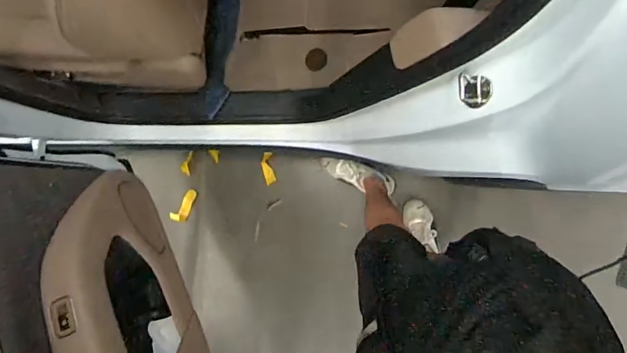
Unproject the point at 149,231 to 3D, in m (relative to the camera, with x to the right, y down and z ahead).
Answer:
(-0.413, 0.139, 1.095)

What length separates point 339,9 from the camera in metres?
1.24

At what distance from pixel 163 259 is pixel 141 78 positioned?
472mm

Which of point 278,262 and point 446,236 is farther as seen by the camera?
point 278,262

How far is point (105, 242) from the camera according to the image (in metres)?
0.91

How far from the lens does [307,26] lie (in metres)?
1.24

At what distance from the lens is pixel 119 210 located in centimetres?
101.2

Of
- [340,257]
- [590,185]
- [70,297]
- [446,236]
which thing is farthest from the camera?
[340,257]

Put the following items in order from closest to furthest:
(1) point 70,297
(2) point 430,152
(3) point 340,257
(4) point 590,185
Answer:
(4) point 590,185 → (1) point 70,297 → (2) point 430,152 → (3) point 340,257

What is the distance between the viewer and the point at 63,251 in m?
0.81

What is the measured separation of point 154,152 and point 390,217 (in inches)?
36.62

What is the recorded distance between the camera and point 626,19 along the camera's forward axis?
42.6 centimetres

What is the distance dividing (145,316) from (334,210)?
0.75 meters

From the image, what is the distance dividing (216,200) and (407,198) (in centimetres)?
70.9

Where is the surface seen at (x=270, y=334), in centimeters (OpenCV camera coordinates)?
(-16.6, 61.0, 167.8)

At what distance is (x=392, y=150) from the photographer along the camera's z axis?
4.013ft

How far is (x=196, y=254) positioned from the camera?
65.88 inches

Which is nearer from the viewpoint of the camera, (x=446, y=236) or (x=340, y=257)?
(x=446, y=236)

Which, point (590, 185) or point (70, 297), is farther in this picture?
point (70, 297)

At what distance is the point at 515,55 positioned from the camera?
586 mm

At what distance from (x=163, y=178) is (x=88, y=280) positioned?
91.3cm

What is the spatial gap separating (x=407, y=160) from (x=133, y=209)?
725mm

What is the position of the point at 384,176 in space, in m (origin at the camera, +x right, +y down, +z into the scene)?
(0.240, -0.001, 1.460)
